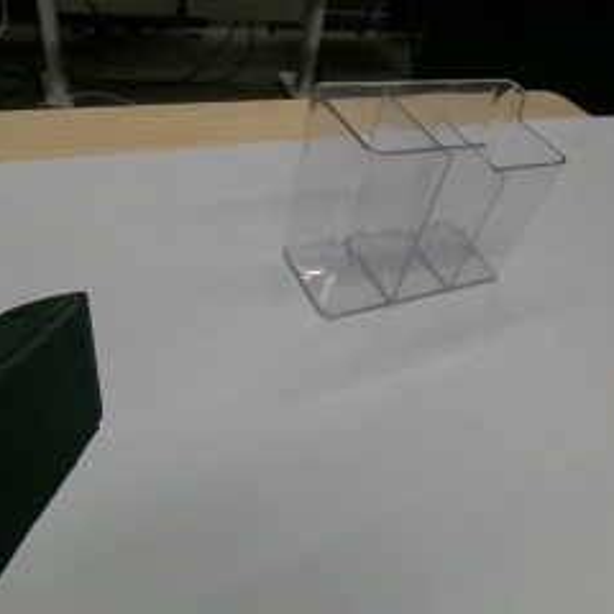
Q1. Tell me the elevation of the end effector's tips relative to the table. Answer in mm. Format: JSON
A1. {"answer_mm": 135}

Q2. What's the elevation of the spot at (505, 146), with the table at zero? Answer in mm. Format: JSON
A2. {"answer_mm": 74}

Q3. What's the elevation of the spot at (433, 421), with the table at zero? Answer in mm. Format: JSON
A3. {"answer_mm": 0}

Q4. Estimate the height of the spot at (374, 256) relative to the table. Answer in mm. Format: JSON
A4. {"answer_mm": 40}

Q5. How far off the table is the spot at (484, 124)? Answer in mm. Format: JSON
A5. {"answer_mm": 79}

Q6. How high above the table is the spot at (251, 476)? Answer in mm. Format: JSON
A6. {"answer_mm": 0}

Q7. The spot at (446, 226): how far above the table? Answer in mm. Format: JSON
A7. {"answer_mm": 53}

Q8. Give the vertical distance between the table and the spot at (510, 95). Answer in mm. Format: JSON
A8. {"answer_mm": 95}

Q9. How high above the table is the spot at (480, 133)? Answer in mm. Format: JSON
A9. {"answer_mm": 75}

